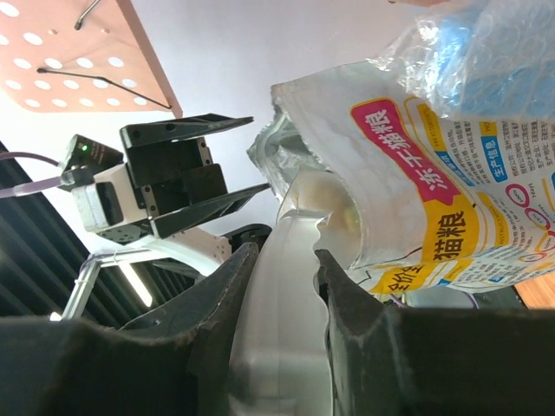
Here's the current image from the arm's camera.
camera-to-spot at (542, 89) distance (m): 0.150
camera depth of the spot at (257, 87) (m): 0.793
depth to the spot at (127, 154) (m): 0.376
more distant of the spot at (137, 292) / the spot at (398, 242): spot at (137, 292)
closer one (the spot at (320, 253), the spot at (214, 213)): spot at (320, 253)
